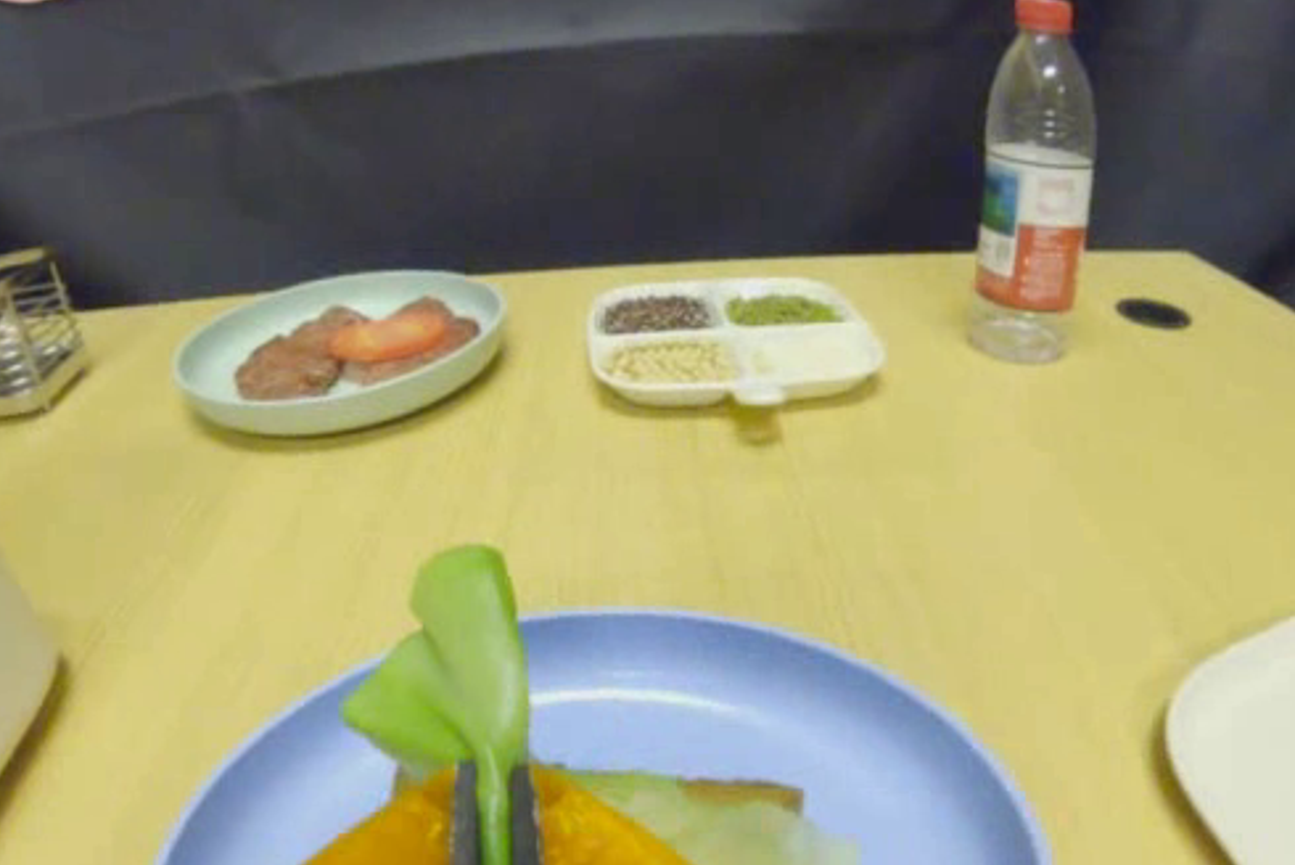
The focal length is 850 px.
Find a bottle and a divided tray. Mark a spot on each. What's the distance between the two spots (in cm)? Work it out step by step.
Bottle: pixel (1037, 183), depth ~ 39.0 cm
Divided tray: pixel (736, 345), depth ~ 46.5 cm
Gap across the image ~ 19.0 cm
Depth gap = 46.5 - 39.0 = 7.5 cm
Total distance = sqrt(gap across the image**2 + depth gap**2) = sqrt(19.0**2 + 7.5**2) = 20.4 cm
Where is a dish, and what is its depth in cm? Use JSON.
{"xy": [336, 353], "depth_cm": 50.4}
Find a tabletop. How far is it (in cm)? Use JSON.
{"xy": [931, 495], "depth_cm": 33.4}
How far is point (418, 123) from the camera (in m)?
0.714
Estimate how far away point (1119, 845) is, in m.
0.159
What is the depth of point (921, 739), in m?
0.184
